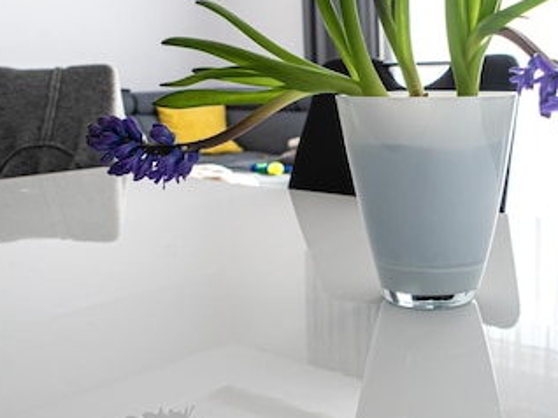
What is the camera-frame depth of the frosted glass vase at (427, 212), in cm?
54.2
